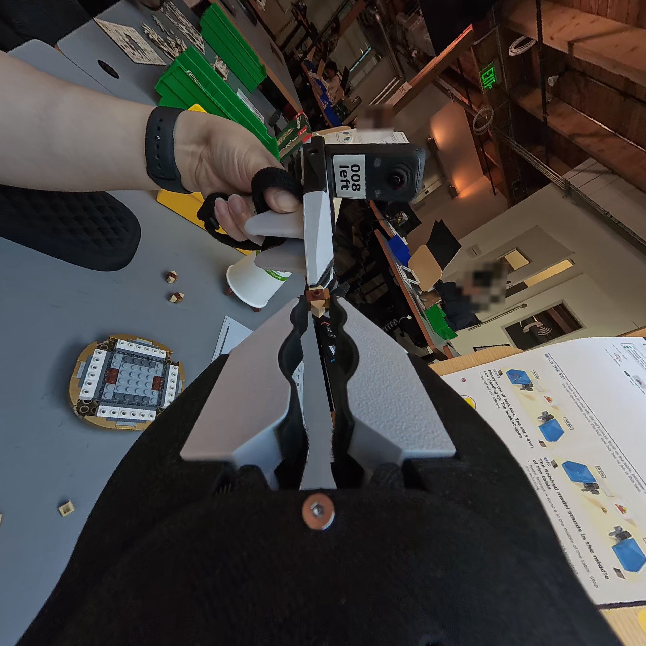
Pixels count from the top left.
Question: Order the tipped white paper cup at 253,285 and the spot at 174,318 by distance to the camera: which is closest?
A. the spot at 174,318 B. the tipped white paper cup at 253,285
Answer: A

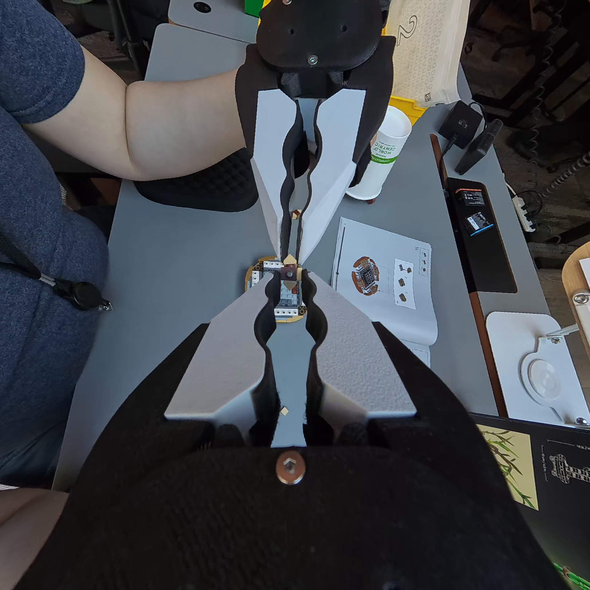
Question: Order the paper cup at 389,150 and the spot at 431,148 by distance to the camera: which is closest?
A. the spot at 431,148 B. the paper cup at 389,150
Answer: B

